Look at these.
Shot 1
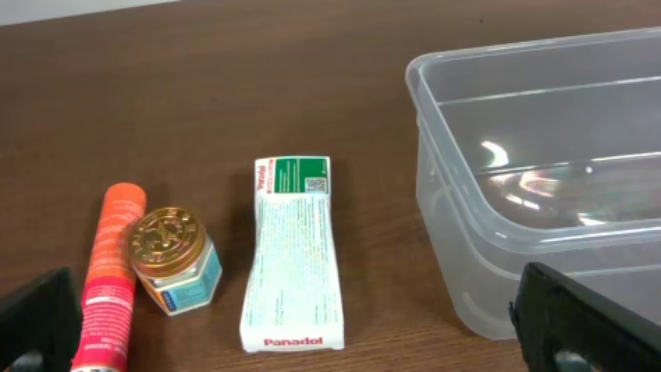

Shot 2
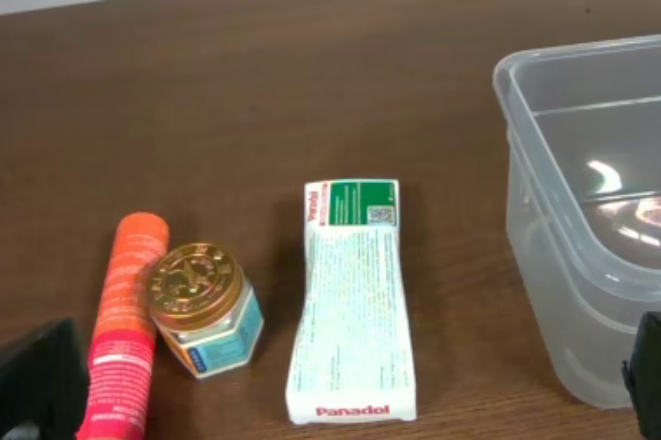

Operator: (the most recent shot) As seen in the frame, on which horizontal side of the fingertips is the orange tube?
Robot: left
